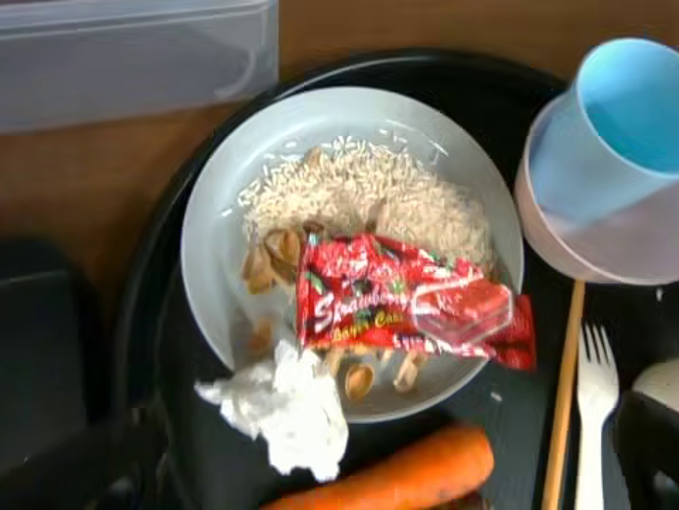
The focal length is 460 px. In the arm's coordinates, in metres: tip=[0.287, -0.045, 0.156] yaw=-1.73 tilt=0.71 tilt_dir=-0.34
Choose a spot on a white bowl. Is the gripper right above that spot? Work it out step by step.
White bowl: pixel (225, 199)
Where the gripper would land: (348, 388)
Offset right in the image ≈ -0.072 m
Offset up in the image ≈ 0.102 m
Image right, in the arm's axes = (cos(yaw), sin(yaw)) = (cos(-1.73), sin(-1.73)) = (-0.159, -0.987)
Image up, in the arm's axes = (-sin(yaw), cos(yaw)) = (0.987, -0.159)
Move = offset right × image right + offset up × image up = -0.072 × (-0.159, -0.987) + 0.102 × (0.987, -0.159) = (0.112, 0.055) m
Goal = tip + move = (0.287, -0.045) + (0.112, 0.055) = (0.399, 0.010) m
Distance to move = √(0.112² + 0.055²) = 0.125 m
Lined up (within 0.02 m)? 0.125 ≥ 0.02, so no
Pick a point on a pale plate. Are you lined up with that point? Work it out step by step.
Pale plate: pixel (650, 248)
Where the gripper would land: (348, 388)
Offset right in the image ≈ 0.182 m
Offset up in the image ≈ 0.083 m
Image right, in the arm's axes = (cos(yaw), sin(yaw)) = (cos(-1.73), sin(-1.73)) = (-0.159, -0.987)
Image up, in the arm's axes = (-sin(yaw), cos(yaw)) = (0.987, -0.159)
Move = offset right × image right + offset up × image up = 0.182 × (-0.159, -0.987) + 0.083 × (0.987, -0.159) = (0.053, -0.193) m
Goal = tip + move = (0.287, -0.045) + (0.053, -0.193) = (0.340, -0.238) m
Distance to move = √(0.053² + (-0.193)²) = 0.200 m
Lined up (within 0.02 m)? 0.200 ≥ 0.02, so no
